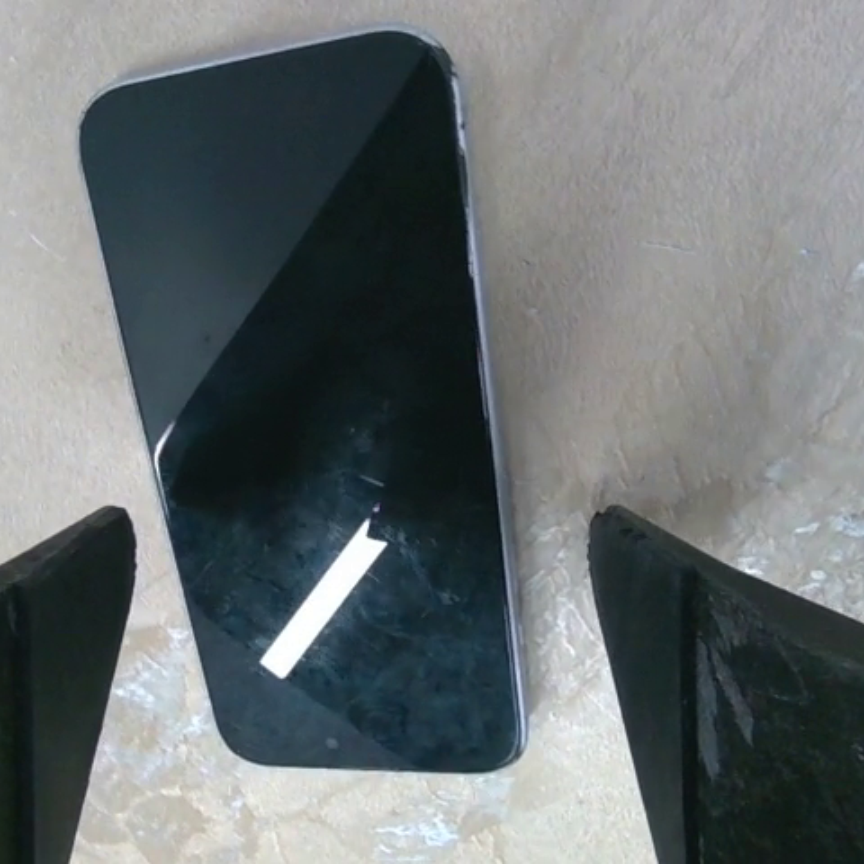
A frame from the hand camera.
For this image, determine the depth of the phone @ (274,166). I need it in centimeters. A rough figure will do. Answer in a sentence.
In this image, the depth of the phone @ (274,166) is roughly 13 centimeters.
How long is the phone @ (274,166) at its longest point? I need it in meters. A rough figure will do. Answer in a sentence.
The physical length of the phone @ (274,166) comes to roughly 0.14 meters.
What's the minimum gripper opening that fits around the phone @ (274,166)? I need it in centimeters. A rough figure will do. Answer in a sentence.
The span of the phone @ (274,166) from edge to edge is 7 centimeters.
